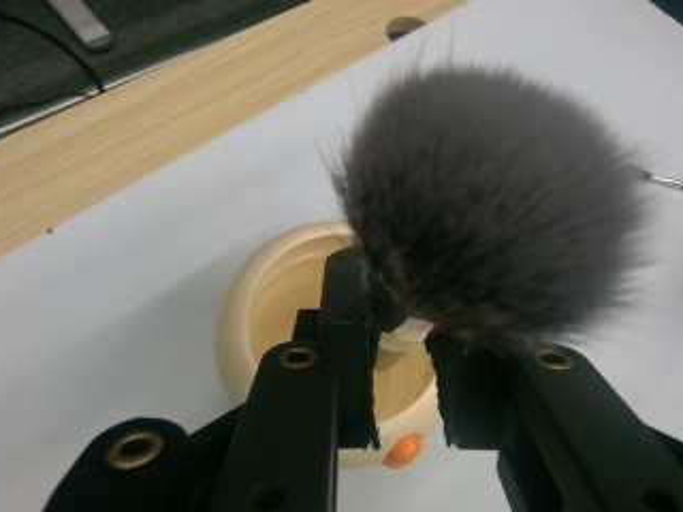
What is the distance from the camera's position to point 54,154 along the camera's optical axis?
33.1 centimetres

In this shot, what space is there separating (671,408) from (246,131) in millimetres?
343

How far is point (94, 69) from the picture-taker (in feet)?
3.78

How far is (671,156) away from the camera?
386 millimetres

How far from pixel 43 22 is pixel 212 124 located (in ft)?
3.81

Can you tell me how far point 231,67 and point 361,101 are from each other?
0.12 m

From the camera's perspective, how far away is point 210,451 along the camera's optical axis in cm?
6.5

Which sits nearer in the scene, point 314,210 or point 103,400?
point 103,400

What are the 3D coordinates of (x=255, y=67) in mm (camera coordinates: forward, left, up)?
(391, 72, 159)

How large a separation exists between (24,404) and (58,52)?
1.20 metres

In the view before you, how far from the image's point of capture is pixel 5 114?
1.07m

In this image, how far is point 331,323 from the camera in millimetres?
84

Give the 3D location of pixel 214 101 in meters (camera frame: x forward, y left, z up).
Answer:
(0.370, 0.100, 0.123)

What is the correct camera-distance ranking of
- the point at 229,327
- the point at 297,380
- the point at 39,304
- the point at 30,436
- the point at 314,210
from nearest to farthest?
the point at 297,380 < the point at 229,327 < the point at 30,436 < the point at 39,304 < the point at 314,210

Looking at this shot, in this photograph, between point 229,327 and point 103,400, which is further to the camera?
point 103,400

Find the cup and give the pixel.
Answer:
[261,306]

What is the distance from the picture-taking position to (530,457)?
0.199ft

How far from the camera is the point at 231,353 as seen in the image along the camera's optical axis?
0.17 m
